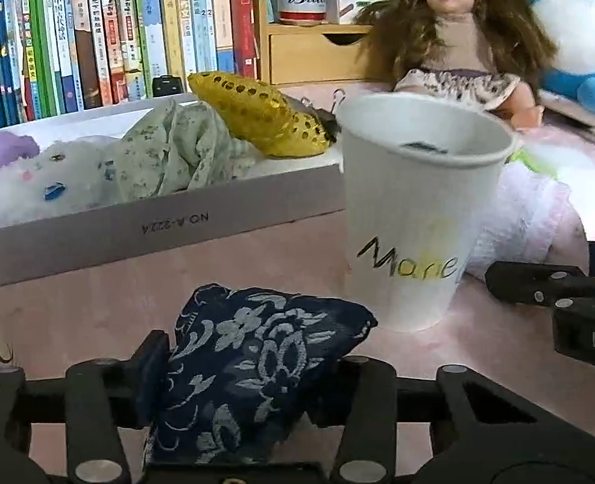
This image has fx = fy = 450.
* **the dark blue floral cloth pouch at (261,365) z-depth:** 12 cm
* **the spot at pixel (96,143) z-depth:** 28 cm
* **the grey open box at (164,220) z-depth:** 23 cm
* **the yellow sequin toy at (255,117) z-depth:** 30 cm
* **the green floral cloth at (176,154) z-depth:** 25 cm
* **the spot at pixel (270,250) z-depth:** 25 cm
